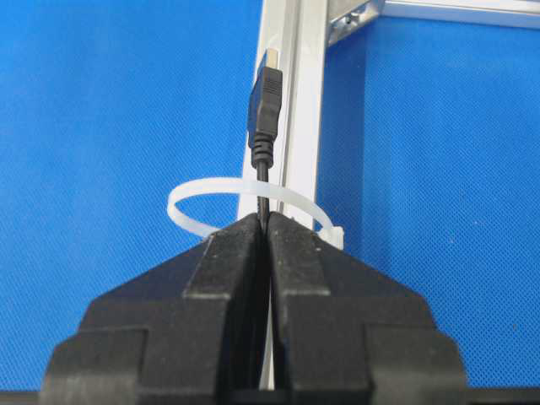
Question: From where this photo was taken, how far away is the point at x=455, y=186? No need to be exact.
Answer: around 25 cm

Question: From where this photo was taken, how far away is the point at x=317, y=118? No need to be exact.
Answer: around 23 cm

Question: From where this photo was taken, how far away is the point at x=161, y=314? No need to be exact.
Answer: around 8 cm

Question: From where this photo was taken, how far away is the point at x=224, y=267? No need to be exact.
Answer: around 10 cm

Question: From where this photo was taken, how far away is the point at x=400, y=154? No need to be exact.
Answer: around 25 cm

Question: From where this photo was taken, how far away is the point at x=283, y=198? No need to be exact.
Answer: around 16 cm

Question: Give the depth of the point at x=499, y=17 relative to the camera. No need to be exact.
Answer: around 27 cm

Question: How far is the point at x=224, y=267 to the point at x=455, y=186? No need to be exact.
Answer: around 17 cm

